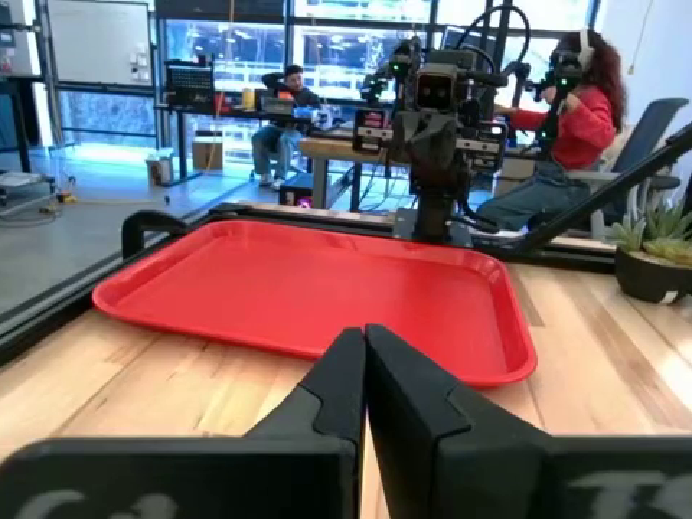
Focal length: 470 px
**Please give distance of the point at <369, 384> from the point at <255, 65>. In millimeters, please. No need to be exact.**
4538 mm

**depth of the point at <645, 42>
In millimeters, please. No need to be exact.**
3478 mm

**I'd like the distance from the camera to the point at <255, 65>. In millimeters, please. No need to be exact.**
4181 mm

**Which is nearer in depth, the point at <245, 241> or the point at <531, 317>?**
the point at <531, 317>

